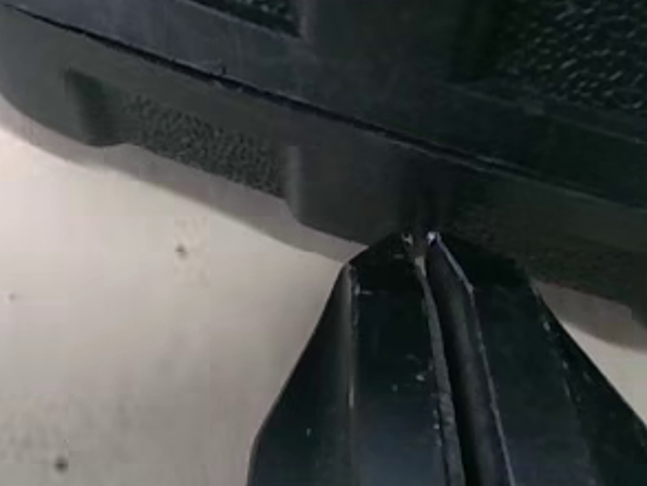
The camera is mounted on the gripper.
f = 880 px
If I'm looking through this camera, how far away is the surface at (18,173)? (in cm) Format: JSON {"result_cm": 11.1}
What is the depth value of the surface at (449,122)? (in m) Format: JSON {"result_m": 0.079}
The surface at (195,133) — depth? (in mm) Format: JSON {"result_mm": 102}
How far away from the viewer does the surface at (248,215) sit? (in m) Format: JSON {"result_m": 0.111}
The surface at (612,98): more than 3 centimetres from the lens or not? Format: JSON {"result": true}
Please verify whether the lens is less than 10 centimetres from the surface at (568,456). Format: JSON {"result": true}
